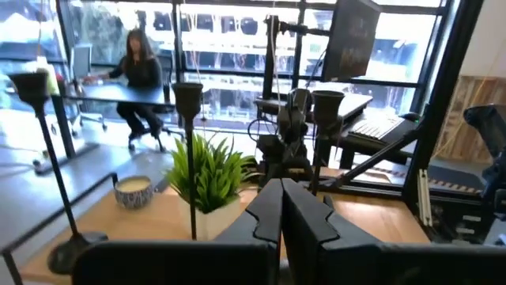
Prompt: how wide the blue-patterned candle jar at pixel <132, 187> is in centimeters? Reply in plain English.
Response: To grasp the blue-patterned candle jar at pixel <132, 187>, the gripper must open about 5.9 centimetres.

Prompt: What's the z-distance of the blue-patterned candle jar at pixel <132, 187> from the camera in centimeters? Reply in plain English.
Response: The camera sees the blue-patterned candle jar at pixel <132, 187> at a depth of 43.1 centimetres.

